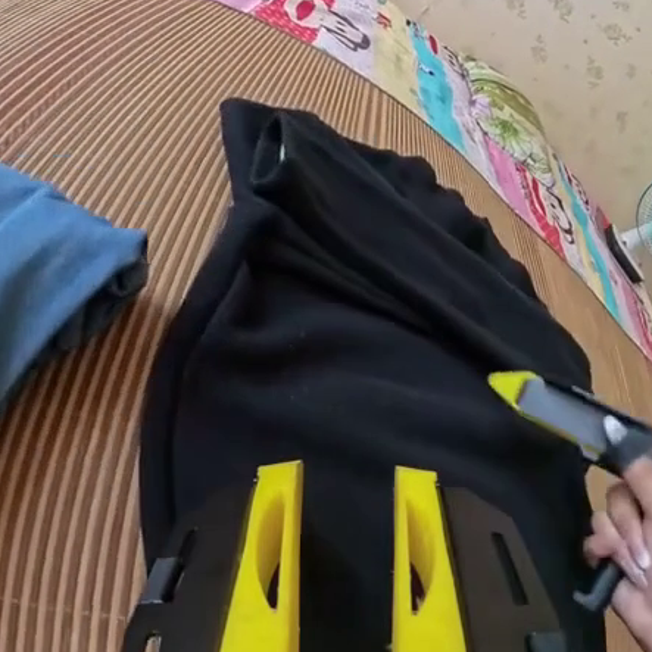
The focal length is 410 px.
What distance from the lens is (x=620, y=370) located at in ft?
2.541

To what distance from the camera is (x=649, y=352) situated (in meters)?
1.078

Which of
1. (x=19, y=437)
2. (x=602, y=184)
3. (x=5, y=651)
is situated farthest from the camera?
(x=602, y=184)

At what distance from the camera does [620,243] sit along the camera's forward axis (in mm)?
1369

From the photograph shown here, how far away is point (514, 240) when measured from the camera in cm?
68.1

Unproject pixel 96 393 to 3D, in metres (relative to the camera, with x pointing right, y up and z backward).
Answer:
(-0.122, -0.028, -0.203)

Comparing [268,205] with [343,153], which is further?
[343,153]

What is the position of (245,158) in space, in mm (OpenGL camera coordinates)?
(-64, 139, -334)

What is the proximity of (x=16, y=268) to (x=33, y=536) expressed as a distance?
0.397 feet

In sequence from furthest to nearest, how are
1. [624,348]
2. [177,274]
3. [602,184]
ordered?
1. [602,184]
2. [624,348]
3. [177,274]

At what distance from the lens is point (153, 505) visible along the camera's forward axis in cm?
17.1

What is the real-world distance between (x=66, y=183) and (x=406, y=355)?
27.3cm

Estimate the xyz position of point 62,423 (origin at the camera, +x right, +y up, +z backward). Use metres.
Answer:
(-0.135, -0.039, -0.186)

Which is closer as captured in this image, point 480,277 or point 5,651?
point 5,651

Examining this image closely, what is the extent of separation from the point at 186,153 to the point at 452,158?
48.8 cm

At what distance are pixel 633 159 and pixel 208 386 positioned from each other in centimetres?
180.9

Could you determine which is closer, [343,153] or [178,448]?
[178,448]

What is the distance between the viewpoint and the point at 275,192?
29.7 centimetres

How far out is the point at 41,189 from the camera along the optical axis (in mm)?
185

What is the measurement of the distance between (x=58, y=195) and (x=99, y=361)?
0.300 feet

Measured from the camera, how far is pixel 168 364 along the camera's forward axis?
20.7 centimetres

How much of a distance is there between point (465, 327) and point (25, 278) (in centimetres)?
30.0

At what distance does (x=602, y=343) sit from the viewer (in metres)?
0.765
